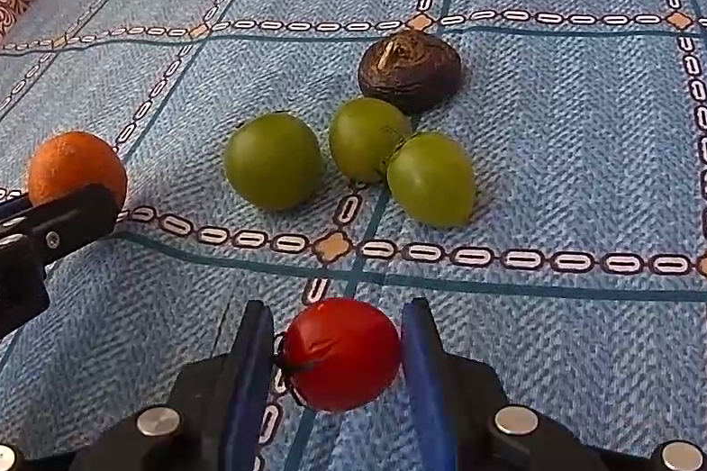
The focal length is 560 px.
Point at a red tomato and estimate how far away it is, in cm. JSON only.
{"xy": [339, 346], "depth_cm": 10.7}
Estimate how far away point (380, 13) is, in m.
0.274
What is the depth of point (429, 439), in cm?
8.0
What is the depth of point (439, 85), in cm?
21.1
